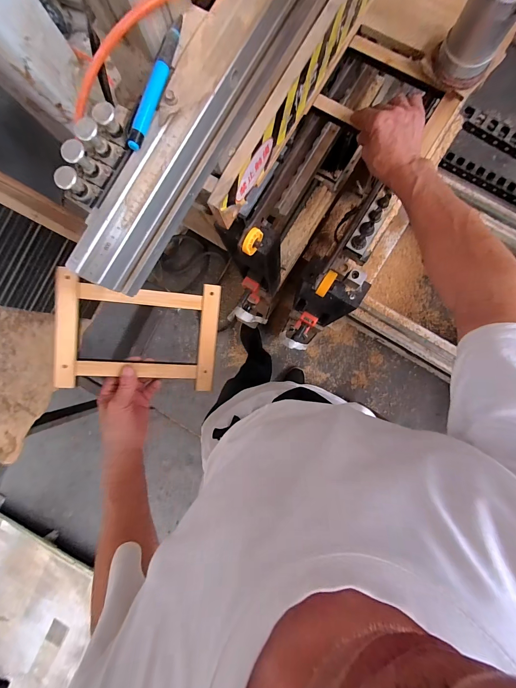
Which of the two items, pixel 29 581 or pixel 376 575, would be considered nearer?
pixel 376 575

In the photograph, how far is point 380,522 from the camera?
191 mm

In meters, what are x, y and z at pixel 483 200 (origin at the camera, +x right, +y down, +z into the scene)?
(0.936, -0.600, 1.197)

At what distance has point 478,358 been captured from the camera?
277 millimetres

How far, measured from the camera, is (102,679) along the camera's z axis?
200mm

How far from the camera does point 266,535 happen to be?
0.678ft

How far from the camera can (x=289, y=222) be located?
0.94m

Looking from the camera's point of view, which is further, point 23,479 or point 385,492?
point 23,479

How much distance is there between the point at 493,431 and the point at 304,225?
0.89 metres

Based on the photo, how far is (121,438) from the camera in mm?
433

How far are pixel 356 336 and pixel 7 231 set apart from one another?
1394 mm

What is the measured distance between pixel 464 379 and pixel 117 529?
47.1 cm

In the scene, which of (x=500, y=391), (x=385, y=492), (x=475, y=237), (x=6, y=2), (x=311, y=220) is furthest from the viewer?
(x=311, y=220)

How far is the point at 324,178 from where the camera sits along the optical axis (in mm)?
925

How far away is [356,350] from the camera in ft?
4.97

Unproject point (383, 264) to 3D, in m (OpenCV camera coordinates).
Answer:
(0.631, -0.405, 1.455)

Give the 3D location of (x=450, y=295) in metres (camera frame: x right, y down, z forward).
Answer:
(0.235, -0.060, 0.353)

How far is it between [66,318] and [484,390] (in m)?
0.52

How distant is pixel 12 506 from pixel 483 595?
249.2 cm

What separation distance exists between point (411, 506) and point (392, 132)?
474 millimetres

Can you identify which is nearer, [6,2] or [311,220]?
[6,2]

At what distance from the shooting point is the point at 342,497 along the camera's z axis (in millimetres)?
217

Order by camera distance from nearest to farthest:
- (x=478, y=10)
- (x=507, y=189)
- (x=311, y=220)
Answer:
1. (x=478, y=10)
2. (x=311, y=220)
3. (x=507, y=189)
